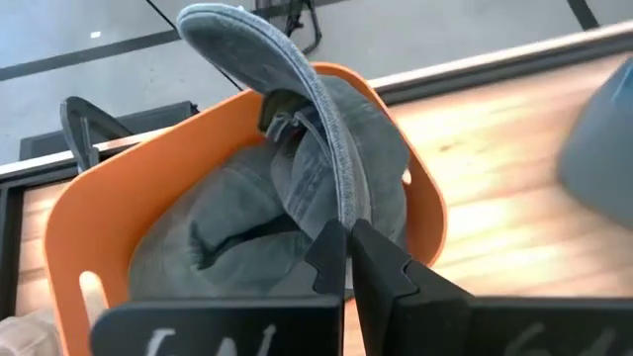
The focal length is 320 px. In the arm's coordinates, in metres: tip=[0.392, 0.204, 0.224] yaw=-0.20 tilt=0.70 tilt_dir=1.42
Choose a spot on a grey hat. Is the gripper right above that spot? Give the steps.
Grey hat: at (225, 243)
Spot straight below the gripper: (338, 277)
Offset right in the image ≈ -0.098 m
Offset up in the image ≈ 0.024 m
Image right, in the arm's axes = (cos(yaw), sin(yaw)) = (cos(-0.20), sin(-0.20)) = (0.980, -0.199)
Image up, in the arm's axes = (-sin(yaw), cos(yaw)) = (0.199, 0.980)
Move = offset right × image right + offset up × image up = -0.098 × (0.980, -0.199) + 0.024 × (0.199, 0.980) = (-0.091, 0.043) m
Target = tip + move = (0.392, 0.204) + (-0.091, 0.043) = (0.301, 0.247) m
Distance to move = √((-0.091)² + 0.043²) = 0.101 m
Lined up (within 0.02 m)? 0.101 ≥ 0.02, so no
